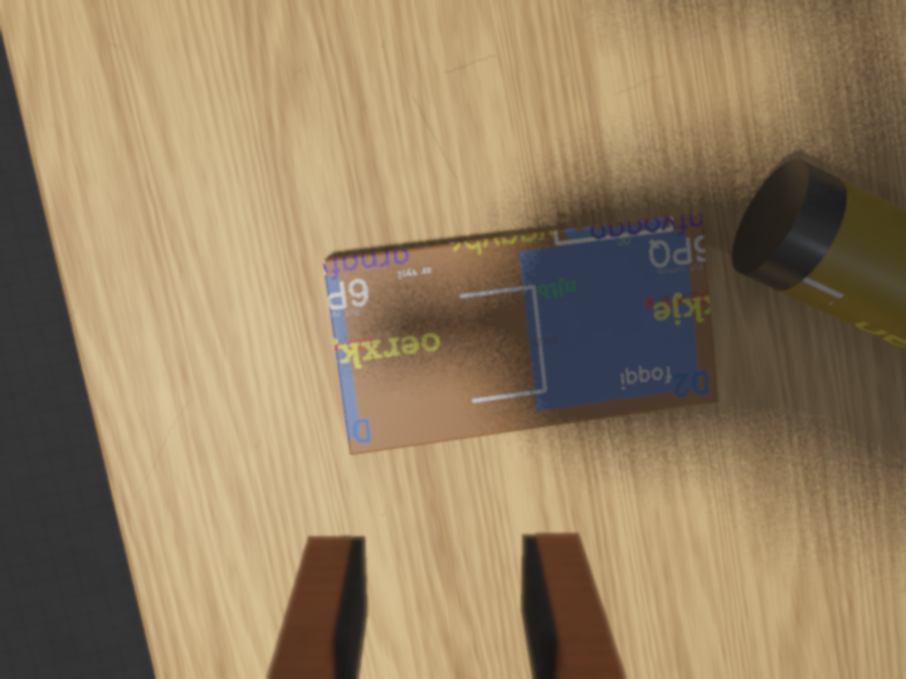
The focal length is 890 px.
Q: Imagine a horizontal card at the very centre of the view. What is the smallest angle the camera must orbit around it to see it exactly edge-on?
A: 81°
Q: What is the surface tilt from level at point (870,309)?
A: 51°
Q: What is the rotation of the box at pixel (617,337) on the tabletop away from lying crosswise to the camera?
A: 7°
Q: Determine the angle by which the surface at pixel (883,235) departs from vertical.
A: 74°
